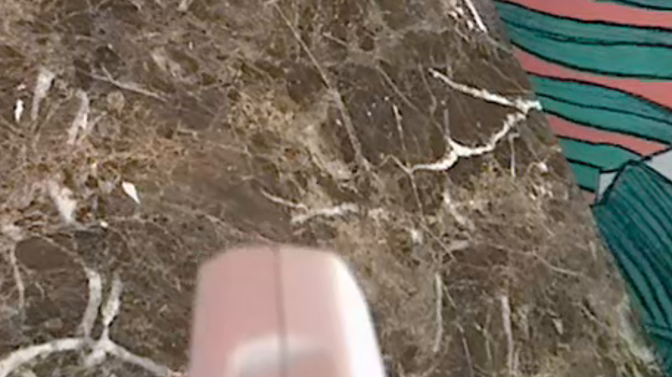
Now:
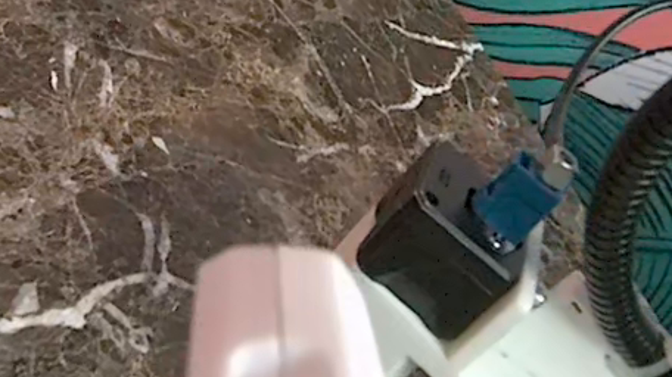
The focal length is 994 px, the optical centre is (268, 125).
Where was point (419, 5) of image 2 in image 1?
[473, 53]
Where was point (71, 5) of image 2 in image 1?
[57, 26]
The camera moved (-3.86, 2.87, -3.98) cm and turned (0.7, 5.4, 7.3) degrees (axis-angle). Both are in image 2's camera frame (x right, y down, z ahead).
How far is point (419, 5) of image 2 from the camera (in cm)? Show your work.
Same point in image 1: (473, 53)
Lens distortion: small, but non-square pixels can throw off triangulation
Estimated depth ≈ 66.3 cm
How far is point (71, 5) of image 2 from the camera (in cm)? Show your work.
Same point in image 1: (57, 26)
Lens distortion: small, but non-square pixels can throw off triangulation
Estimated depth ≈ 41.3 cm
